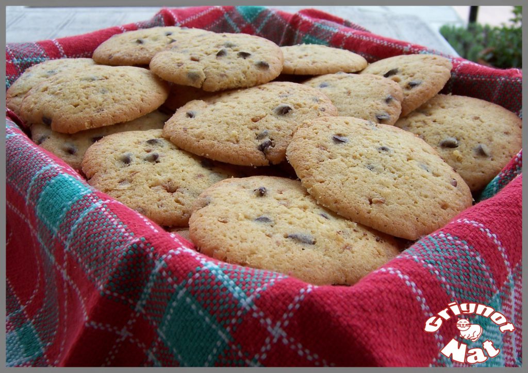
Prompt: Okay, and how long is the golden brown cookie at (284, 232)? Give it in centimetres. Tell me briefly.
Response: 7.5 cm end to end.

